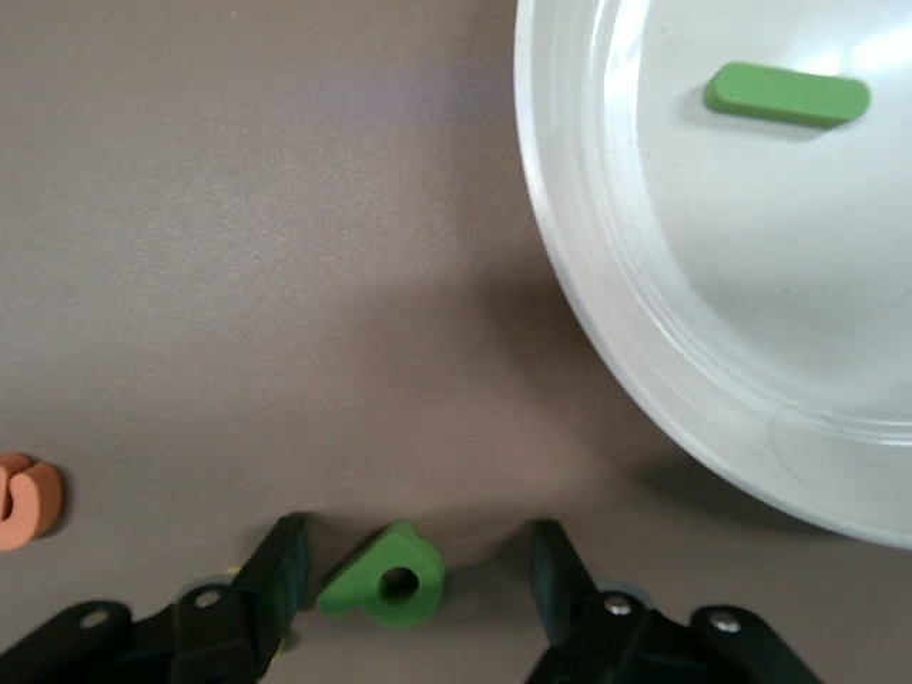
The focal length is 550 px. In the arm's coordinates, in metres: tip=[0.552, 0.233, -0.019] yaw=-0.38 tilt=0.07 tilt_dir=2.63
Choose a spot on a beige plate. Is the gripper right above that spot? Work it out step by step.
Beige plate: pixel (599, 285)
Spot straight below the gripper: (423, 544)
Offset right in the image ≈ 0.044 m
Offset up in the image ≈ 0.077 m
Image right, in the arm's axes = (cos(yaw), sin(yaw)) = (cos(-0.38), sin(-0.38)) = (0.929, -0.371)
Image up, in the arm's axes = (-sin(yaw), cos(yaw)) = (0.371, 0.929)
Move = offset right × image right + offset up × image up = 0.044 × (0.929, -0.371) + 0.077 × (0.371, 0.929) = (0.069, 0.055) m
Goal = tip + move = (0.552, 0.233) + (0.069, 0.055) = (0.621, 0.288) m
Distance to move = √(0.069² + 0.055²) = 0.088 m
Lined up (within 0.02 m)? 0.088 ≥ 0.02, so no
